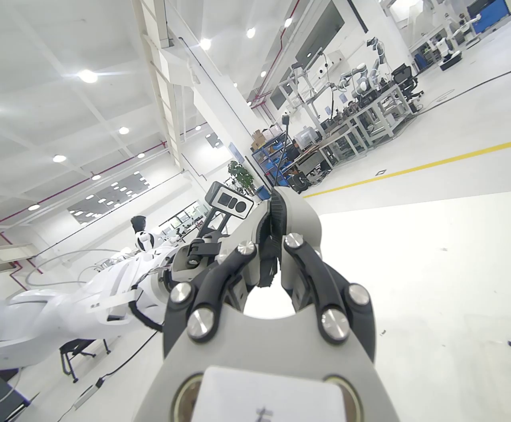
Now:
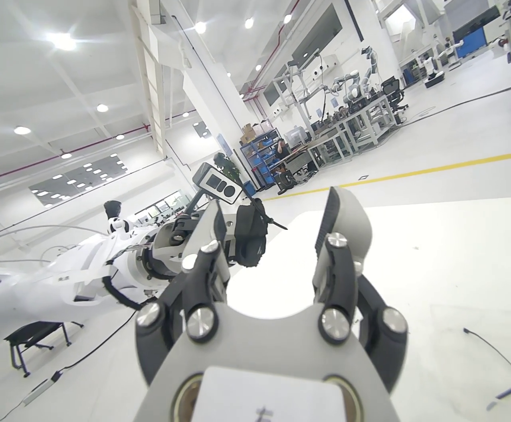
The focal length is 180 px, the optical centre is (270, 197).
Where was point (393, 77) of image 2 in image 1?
[403, 65]
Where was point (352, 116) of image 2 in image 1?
[363, 110]
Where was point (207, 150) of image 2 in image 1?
[221, 159]
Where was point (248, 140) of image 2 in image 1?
[258, 146]
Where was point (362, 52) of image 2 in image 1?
[368, 43]
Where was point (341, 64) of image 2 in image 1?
[347, 59]
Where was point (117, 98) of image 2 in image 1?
[136, 120]
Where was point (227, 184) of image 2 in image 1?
[238, 200]
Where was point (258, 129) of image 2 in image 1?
[268, 134]
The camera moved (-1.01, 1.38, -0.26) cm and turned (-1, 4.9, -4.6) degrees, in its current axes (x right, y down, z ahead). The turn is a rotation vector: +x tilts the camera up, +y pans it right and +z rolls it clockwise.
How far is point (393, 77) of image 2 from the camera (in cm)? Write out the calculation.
Same point in image 1: (403, 65)
Lens distortion: small
With the camera's turn undone = (403, 65) rotated by (1, -4.9, 4.6) degrees = (392, 78)
Parallax in x = 392 − 393 = -1 px, too small to triangulate
Estimated depth ≈ 418.1 cm
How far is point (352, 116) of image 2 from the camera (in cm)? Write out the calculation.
Same point in image 1: (363, 110)
Lens distortion: small
With the camera's turn undone = (363, 110) rotated by (1, -4.9, 4.6) degrees = (351, 117)
Parallax in x = 351 − 352 = -1 px, too small to triangulate
Estimated depth ≈ 364.3 cm
